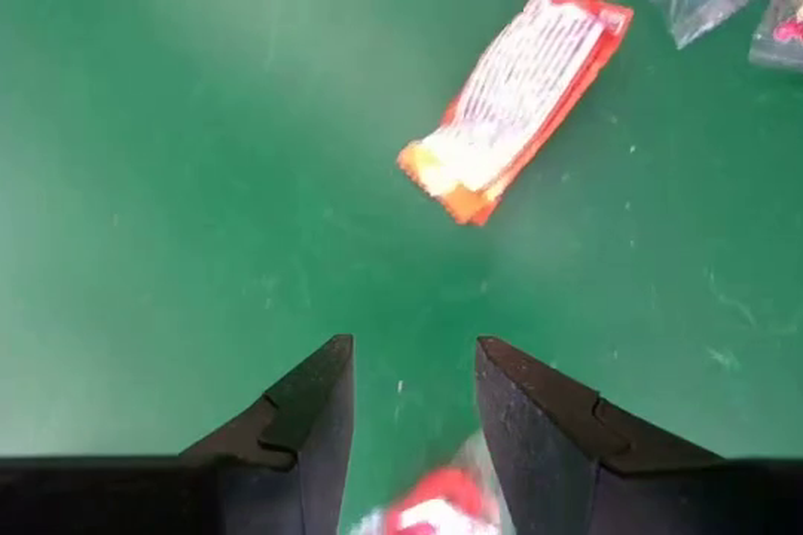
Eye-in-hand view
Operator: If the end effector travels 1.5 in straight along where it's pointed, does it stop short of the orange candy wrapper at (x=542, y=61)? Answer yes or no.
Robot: yes
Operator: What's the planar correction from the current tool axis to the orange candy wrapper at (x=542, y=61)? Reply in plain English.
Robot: To center the orange candy wrapper at (x=542, y=61) on the tool axis, the gripper moves 1.8 in to the right and 2.6 in up.
